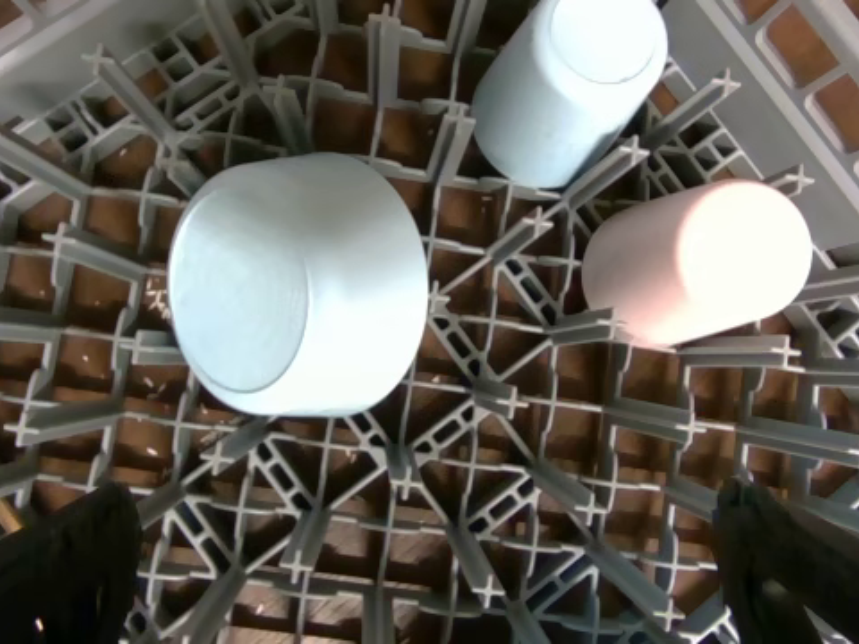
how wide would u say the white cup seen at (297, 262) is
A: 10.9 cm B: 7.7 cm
A
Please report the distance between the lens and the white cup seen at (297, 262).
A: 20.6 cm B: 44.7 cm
A
